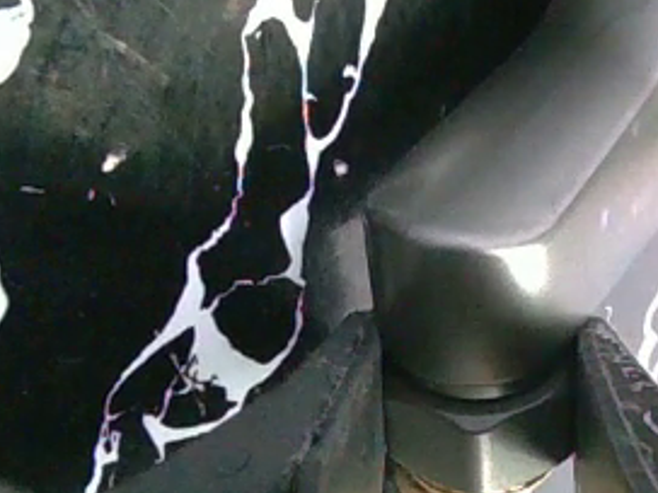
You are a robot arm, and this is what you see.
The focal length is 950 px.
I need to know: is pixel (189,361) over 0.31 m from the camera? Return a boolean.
False
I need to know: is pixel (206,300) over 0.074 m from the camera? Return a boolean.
True
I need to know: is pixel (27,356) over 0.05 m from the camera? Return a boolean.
True
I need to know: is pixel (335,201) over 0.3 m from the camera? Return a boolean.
False
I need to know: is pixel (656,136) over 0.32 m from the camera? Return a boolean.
False
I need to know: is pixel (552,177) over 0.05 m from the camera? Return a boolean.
True
